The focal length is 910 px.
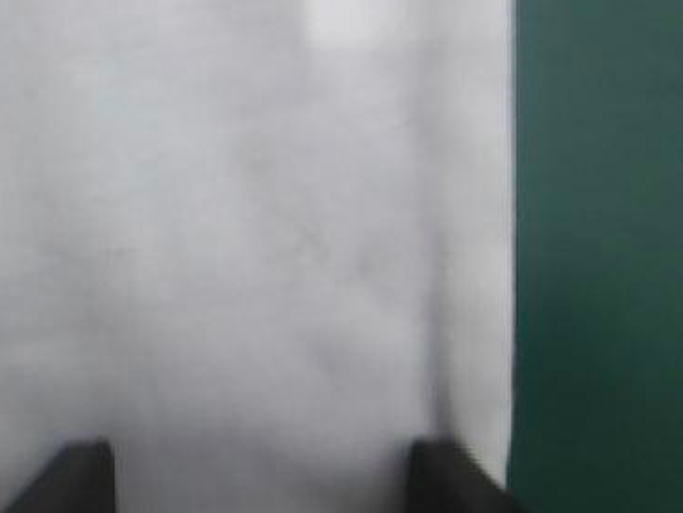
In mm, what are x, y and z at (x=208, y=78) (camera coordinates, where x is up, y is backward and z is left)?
(21, -109, 16)

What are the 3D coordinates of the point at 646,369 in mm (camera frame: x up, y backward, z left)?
(-15, -125, -39)

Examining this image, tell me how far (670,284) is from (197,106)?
0.211 ft

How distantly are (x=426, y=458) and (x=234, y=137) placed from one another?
4.6 centimetres

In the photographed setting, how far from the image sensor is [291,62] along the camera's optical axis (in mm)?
110

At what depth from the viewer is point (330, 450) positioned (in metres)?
0.121

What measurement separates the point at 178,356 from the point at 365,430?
26mm

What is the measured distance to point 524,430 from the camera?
0.125 meters

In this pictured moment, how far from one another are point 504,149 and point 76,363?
0.197ft

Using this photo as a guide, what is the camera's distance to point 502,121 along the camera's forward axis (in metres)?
0.115

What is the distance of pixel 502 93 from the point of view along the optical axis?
0.375 ft

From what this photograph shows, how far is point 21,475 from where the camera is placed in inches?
4.56

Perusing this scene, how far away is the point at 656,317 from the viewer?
0.123m

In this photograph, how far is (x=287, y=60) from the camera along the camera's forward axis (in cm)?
11.0

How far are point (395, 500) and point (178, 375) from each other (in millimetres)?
34

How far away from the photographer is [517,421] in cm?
12.4

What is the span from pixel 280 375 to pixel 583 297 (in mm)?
40

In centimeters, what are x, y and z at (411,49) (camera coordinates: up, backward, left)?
(2.5, -11.1, -0.8)
